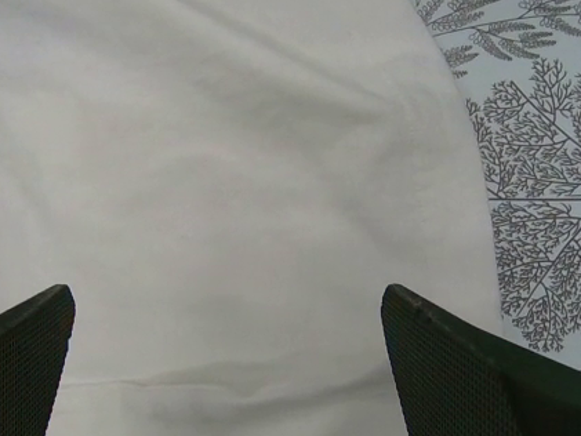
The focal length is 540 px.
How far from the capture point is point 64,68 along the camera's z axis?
24.6cm

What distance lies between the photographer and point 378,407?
22.3cm

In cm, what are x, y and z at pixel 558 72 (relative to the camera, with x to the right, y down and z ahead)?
(9.8, -5.4, 21.1)

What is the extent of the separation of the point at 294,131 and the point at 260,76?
0.028 m

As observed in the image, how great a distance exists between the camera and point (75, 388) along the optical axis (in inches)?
9.74

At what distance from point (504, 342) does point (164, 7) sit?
201 millimetres

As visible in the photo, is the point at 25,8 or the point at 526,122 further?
the point at 25,8

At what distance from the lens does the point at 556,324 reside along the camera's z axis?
212 millimetres

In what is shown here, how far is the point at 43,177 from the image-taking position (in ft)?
0.816

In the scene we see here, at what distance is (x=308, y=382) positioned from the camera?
22.8 cm

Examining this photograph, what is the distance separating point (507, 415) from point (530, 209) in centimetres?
14.4

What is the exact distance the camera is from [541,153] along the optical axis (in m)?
0.212

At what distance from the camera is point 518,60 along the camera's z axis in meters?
0.214

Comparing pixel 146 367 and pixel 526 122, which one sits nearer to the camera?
pixel 526 122

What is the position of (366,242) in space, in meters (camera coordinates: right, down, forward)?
(0.030, 0.010, 0.224)

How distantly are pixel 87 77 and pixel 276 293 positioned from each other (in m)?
0.132

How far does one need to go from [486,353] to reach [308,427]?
0.486 ft

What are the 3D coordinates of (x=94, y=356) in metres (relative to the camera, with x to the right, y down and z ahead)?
(-0.092, 0.065, 0.245)

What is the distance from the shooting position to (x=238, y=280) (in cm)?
23.3

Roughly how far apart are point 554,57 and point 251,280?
5.67 inches

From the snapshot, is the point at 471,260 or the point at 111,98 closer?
the point at 471,260
